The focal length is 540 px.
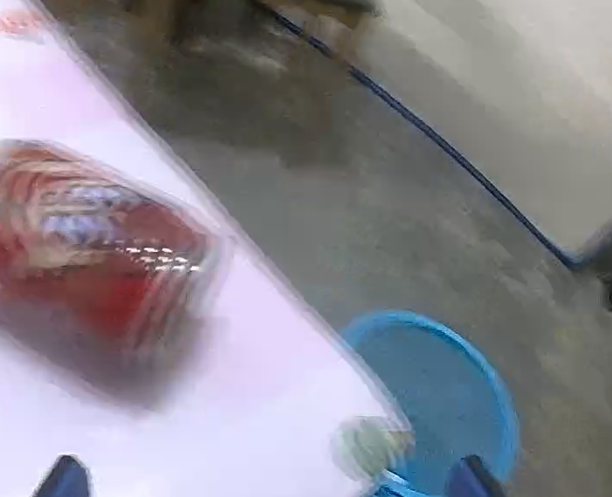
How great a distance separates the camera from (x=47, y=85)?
1.038 ft

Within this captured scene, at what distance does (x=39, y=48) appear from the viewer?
0.34m

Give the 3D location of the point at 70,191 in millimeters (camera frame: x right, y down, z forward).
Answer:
(-83, -22, 177)

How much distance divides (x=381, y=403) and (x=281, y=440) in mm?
56

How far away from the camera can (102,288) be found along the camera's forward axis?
16.5 cm

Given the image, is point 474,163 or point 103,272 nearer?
point 103,272

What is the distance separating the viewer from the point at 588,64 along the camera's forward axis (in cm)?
110.8

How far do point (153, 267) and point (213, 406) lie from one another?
0.228 ft

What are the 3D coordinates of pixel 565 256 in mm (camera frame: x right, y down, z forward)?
(687, 2, 1305)

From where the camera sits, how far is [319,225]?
1043 millimetres

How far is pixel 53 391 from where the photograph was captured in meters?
0.19

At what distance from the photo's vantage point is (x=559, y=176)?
1252 mm

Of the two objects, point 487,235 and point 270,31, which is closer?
point 487,235

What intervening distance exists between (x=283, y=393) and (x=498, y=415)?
19.08 inches

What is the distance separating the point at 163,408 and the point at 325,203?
0.91m

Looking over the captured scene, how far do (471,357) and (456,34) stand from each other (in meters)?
0.99

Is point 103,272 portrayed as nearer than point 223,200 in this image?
Yes

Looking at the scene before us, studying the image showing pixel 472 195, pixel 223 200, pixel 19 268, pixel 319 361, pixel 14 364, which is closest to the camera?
pixel 19 268

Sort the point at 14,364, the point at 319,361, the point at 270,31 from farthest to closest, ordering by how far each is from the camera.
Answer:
the point at 270,31 > the point at 319,361 > the point at 14,364

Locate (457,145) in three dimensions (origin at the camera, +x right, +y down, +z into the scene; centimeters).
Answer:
(41.5, -29.1, 142.0)

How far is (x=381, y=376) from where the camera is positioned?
0.72m

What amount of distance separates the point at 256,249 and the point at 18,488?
0.79m

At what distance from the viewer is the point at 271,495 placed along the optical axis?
0.19 m
